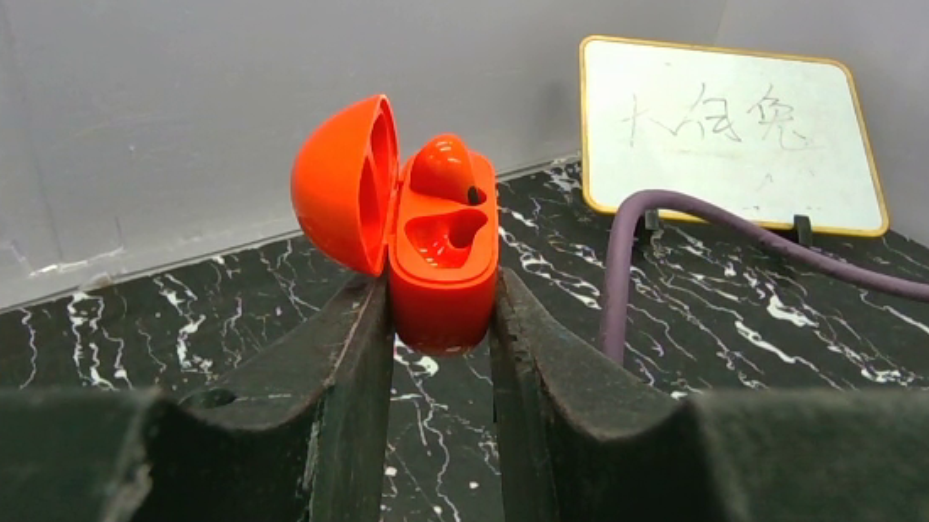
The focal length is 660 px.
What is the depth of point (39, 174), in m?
0.482
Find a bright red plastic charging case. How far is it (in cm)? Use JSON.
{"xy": [357, 205], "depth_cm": 11.3}
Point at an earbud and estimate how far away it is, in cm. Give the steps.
Pixel: (440, 174)
Edge pixels: (413, 159), (471, 172)
Apparent span = sqrt((471 - 413)^2 + (172 - 159)^2) = 59 px
Real span ≈ 1.2 cm
Depth = focal length * real span / apparent span = 660 * 1.2 / 59 = 13.4 cm
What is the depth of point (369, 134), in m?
0.123
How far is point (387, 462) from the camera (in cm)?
39.2
